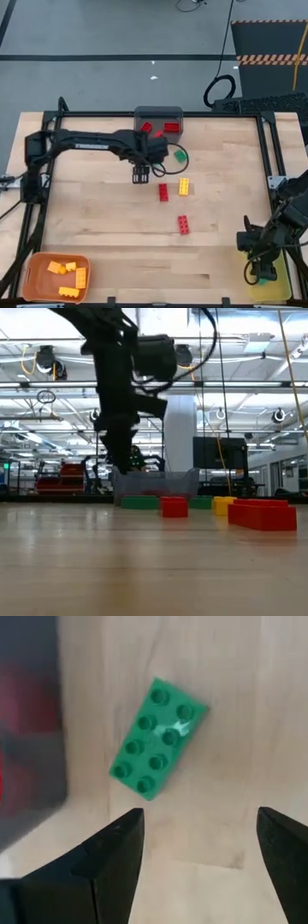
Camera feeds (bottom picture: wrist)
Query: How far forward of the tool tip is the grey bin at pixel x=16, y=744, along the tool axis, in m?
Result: That'd be 0.045 meters.
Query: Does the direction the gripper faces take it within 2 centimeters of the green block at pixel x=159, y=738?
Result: no
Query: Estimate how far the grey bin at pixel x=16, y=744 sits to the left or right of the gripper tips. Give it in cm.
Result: It's 9.7 centimeters to the left.
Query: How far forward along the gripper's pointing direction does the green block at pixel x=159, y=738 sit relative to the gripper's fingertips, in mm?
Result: The green block at pixel x=159, y=738 is 49 millimeters ahead.
